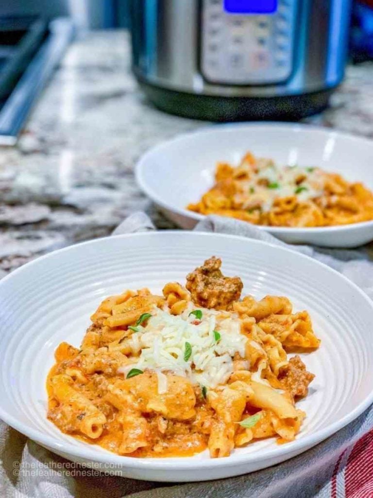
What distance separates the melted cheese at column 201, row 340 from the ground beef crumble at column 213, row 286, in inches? 2.5
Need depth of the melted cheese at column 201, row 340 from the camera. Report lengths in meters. 0.564
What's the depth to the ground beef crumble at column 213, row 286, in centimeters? 62.0
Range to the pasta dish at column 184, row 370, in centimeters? 55.3
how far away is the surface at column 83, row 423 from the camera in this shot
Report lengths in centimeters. 52.5
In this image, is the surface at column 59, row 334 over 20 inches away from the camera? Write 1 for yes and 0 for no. 1
